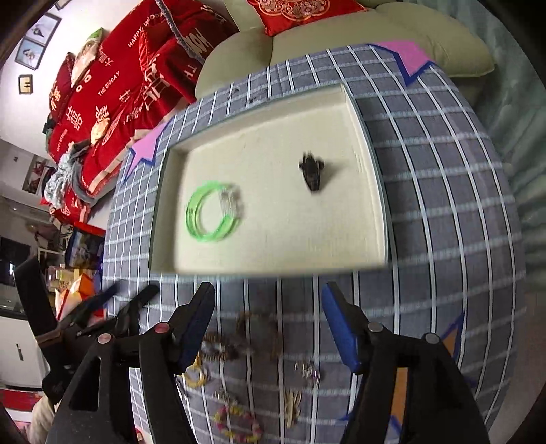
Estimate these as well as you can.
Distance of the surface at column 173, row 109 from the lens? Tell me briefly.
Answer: Maybe 705 millimeters.
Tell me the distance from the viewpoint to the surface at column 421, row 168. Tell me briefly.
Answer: 169 millimeters from the camera.
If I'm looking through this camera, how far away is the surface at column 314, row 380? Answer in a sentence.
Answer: The camera is 170 millimeters from the surface at column 314, row 380.
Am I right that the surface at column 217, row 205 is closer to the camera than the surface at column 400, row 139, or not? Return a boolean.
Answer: False
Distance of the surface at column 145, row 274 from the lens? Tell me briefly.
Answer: Maybe 312 millimeters.
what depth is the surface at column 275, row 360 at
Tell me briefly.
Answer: 192 millimeters.
